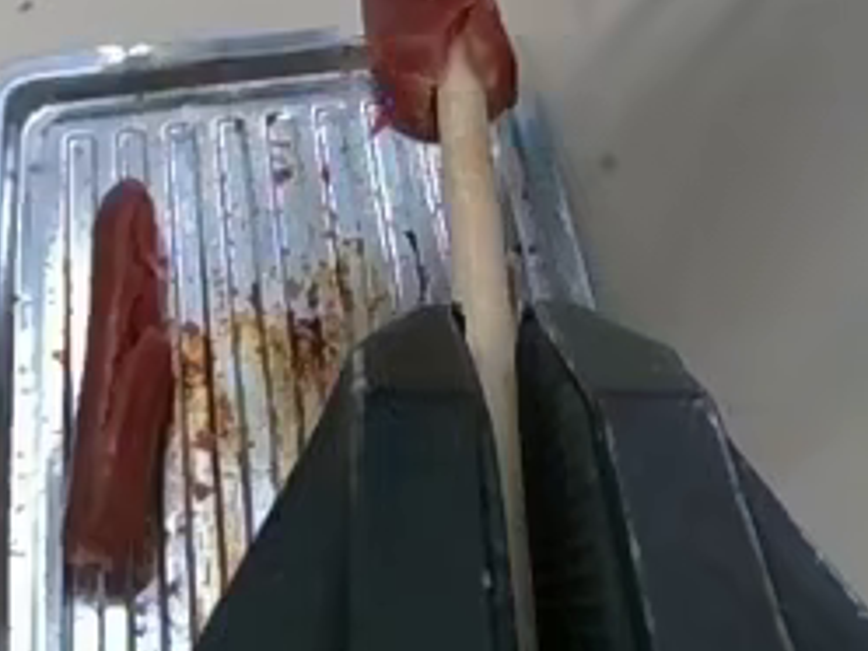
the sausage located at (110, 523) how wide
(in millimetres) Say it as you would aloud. eighteen millimetres
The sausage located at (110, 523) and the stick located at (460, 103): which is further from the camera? the sausage
